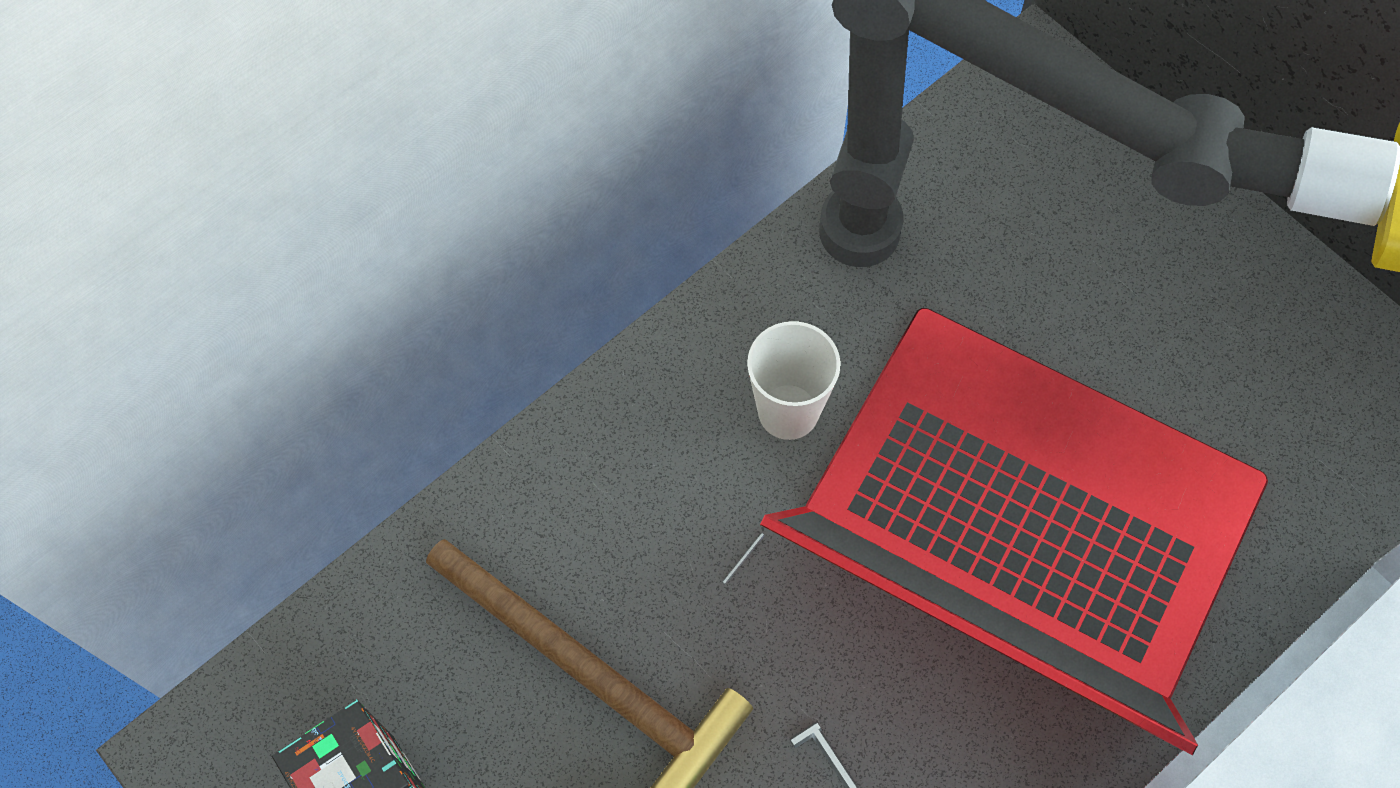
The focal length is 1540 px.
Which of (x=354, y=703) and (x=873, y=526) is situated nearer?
(x=354, y=703)

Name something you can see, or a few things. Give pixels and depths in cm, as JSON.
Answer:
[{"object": "laptop", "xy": [1033, 517], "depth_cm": 127.5}, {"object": "cup", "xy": [792, 377], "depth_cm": 132.3}]

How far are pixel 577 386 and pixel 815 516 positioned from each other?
24.7cm

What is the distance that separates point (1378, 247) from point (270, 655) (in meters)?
0.897

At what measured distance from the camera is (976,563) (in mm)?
1261

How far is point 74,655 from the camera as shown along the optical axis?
201.6 cm

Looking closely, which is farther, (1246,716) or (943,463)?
(943,463)

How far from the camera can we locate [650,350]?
135.4cm

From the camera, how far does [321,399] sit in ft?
5.137

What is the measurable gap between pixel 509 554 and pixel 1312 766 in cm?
64.2

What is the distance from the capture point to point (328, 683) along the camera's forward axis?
1.239 metres

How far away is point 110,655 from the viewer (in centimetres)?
164.4

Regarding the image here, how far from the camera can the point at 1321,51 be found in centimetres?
123.9

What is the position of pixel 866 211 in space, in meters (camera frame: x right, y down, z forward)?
(0.143, -0.156, 1.319)

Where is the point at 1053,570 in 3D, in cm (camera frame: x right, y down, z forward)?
(28.9, 14.4, 125.8)

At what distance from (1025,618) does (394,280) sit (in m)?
0.680

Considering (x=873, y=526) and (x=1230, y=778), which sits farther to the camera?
(x=873, y=526)

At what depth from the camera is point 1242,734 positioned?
92.8 centimetres
